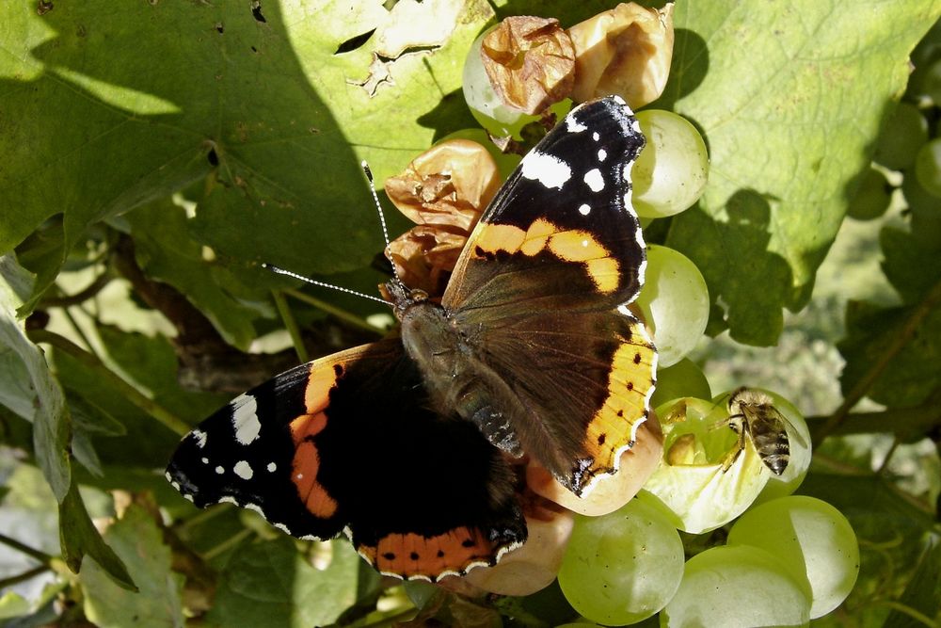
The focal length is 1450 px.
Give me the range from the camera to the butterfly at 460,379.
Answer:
Close to 6.3 in.
